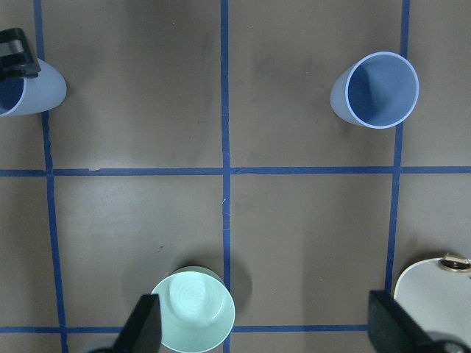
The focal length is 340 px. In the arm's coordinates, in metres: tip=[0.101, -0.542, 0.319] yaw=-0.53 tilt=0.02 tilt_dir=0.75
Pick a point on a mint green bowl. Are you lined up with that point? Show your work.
Mint green bowl: pixel (196, 303)
Where the gripper would land: (244, 197)
Error right in the image ≈ -0.073 m
Error up in the image ≈ -0.155 m
Image right, in the arm's axes = (cos(yaw), sin(yaw)) = (cos(-0.53), sin(-0.53)) = (0.863, -0.506)
Image up, in the arm's axes = (-sin(yaw), cos(yaw)) = (0.506, 0.863)
Move = error right × image right + error up × image up = -0.073 × (0.863, -0.506) + (-0.155) × (0.506, 0.863) = (-0.141, -0.097) m
New position = tip + move = (0.101, -0.542) + (-0.141, -0.097) = (-0.040, -0.639) m
Length of the move = √((-0.141)² + (-0.097)²) = 0.171 m
Lined up (within 0.02 m)? 0.171 ≥ 0.02, so no
